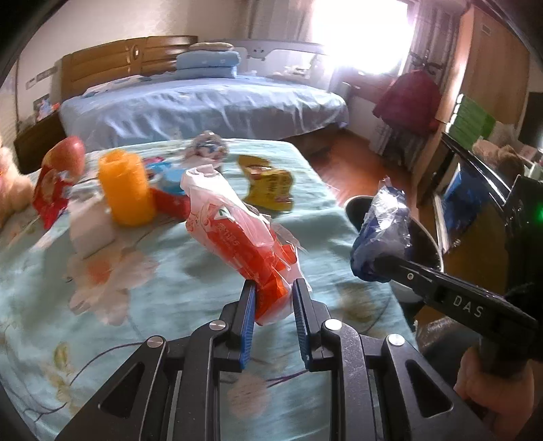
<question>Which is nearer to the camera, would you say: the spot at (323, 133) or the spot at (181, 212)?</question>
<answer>spot at (181, 212)</answer>
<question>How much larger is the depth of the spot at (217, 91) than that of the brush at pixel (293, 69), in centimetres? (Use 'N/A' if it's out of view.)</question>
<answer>N/A</answer>
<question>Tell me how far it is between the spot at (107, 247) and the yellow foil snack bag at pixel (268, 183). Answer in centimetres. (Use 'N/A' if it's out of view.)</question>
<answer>18.1</answer>
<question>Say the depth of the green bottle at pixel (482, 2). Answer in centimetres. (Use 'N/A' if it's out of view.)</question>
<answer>N/A</answer>
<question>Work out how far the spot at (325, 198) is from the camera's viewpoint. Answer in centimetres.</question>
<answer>27.1</answer>
